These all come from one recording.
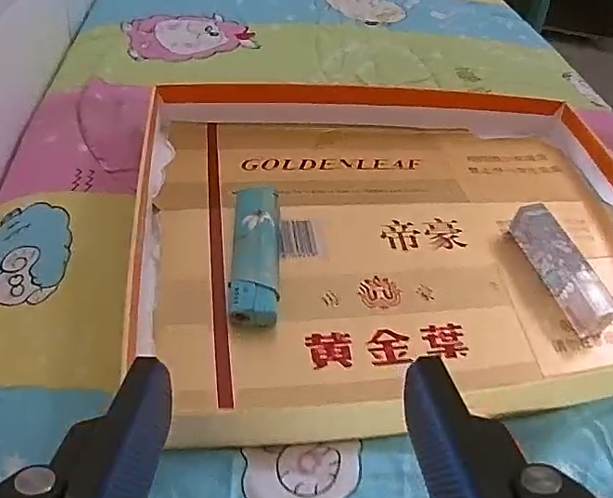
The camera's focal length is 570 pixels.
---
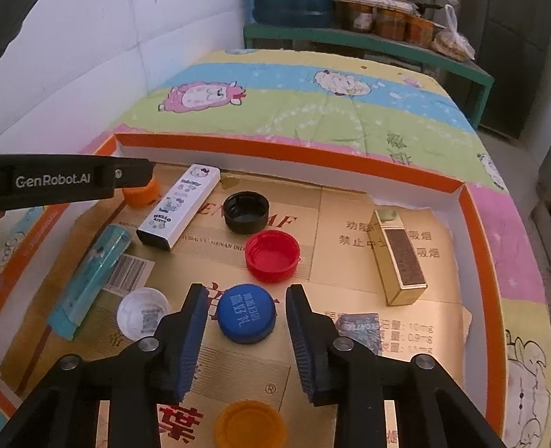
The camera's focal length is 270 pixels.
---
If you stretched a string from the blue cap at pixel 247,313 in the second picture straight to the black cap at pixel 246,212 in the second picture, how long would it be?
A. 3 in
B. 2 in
A
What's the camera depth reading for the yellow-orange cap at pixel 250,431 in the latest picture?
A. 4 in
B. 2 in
A
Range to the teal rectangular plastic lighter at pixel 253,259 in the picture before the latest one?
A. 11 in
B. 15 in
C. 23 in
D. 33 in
A
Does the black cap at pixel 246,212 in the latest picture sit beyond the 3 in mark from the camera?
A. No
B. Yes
B
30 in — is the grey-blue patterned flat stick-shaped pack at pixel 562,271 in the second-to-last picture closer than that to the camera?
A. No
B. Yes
B
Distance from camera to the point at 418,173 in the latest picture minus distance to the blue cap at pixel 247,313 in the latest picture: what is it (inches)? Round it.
2 in
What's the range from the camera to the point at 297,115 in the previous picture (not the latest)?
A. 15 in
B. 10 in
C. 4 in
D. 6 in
A
